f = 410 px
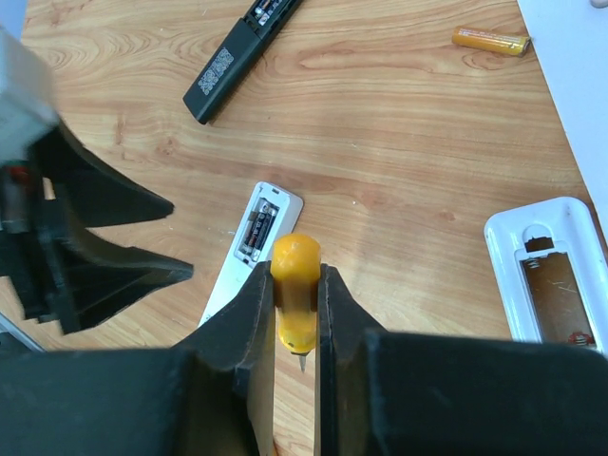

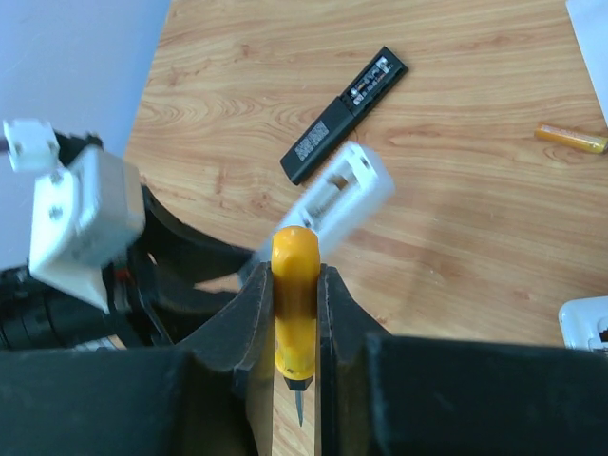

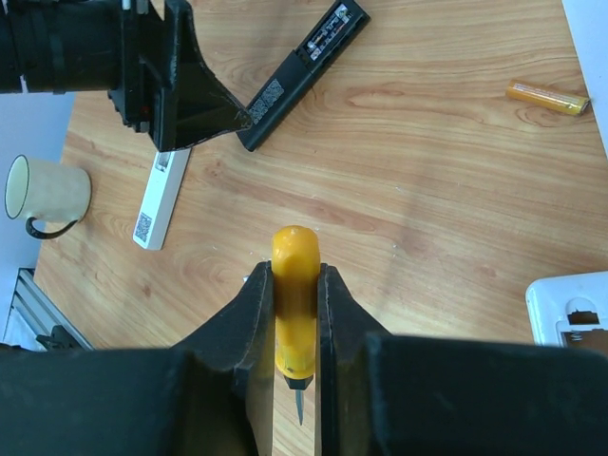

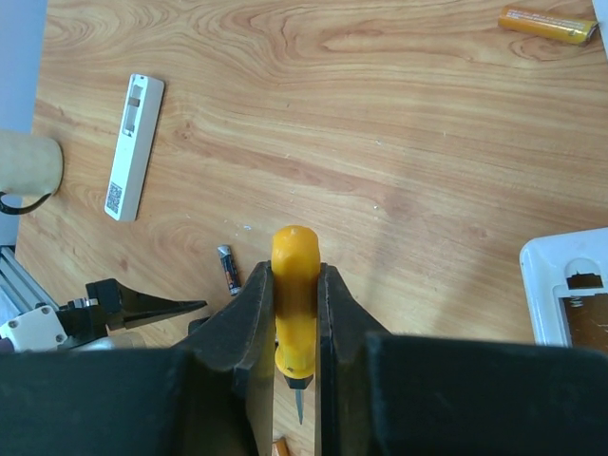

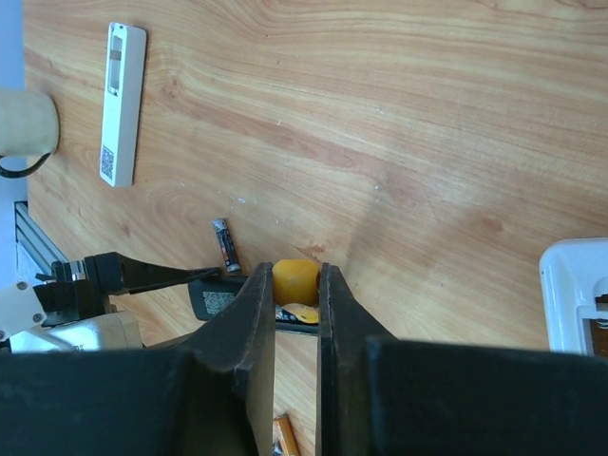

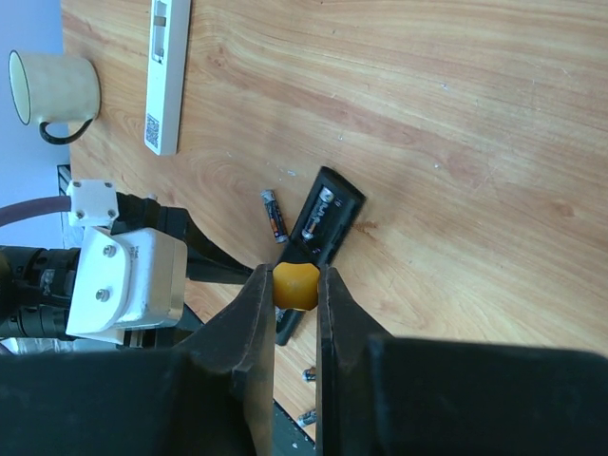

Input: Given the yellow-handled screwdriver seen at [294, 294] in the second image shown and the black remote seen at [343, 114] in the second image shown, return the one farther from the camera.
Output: black remote
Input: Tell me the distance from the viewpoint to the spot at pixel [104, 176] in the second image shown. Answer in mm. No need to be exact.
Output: 172
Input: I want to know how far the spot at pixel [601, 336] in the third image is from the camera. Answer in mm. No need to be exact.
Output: 198
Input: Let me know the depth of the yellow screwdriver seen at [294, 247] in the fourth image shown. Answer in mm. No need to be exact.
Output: 124
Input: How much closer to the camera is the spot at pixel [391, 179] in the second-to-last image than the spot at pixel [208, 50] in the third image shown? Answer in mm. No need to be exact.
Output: 229
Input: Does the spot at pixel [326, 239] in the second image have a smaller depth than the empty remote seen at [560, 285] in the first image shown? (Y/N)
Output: N
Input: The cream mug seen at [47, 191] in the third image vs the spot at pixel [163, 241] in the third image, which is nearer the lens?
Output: spot at pixel [163, 241] in the third image
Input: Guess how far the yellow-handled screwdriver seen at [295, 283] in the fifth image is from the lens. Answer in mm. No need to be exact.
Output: 125
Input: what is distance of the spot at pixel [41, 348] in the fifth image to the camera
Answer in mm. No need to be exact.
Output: 162
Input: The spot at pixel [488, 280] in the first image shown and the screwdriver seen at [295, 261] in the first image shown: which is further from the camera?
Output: spot at pixel [488, 280] in the first image shown
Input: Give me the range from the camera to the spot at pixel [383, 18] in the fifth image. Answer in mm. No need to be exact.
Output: 210
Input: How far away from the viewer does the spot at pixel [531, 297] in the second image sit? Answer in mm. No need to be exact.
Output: 265
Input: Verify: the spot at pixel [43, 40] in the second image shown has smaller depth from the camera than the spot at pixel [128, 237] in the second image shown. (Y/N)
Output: N
